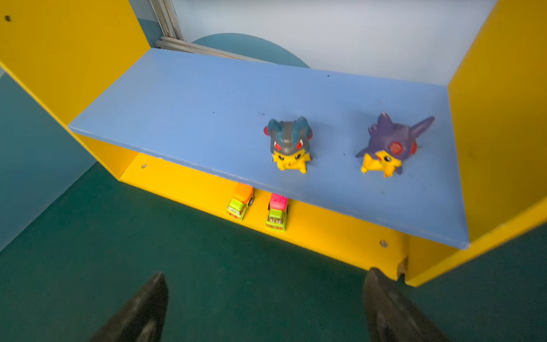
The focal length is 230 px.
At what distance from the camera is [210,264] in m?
0.351

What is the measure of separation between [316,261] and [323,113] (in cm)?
19.4

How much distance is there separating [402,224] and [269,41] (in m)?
0.404

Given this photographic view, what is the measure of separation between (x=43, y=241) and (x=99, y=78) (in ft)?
0.917

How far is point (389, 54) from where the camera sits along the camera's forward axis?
15.41 inches

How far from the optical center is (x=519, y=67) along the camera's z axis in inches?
7.66

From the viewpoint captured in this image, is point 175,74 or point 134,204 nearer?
point 175,74

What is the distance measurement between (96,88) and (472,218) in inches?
18.95

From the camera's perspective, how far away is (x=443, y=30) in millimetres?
338

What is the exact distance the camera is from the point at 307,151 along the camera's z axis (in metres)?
0.243

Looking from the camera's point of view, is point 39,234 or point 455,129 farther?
point 39,234

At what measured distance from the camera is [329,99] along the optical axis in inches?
12.58

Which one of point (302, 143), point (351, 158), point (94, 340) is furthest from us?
point (351, 158)

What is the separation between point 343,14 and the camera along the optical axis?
1.236 ft

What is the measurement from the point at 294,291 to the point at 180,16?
58.6 cm

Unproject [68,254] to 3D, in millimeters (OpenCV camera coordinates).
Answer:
(-334, 127, 366)

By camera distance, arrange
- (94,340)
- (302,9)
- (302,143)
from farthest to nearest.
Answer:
(302,9), (302,143), (94,340)

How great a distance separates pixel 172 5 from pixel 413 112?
0.544 meters

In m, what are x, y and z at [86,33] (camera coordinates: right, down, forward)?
(-0.262, -0.180, 0.297)

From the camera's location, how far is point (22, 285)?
344mm

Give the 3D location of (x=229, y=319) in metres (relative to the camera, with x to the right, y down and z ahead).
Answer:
(-0.059, 0.180, 0.314)

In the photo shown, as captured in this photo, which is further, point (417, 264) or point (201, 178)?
point (201, 178)

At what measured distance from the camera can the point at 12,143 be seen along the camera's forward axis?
343 mm
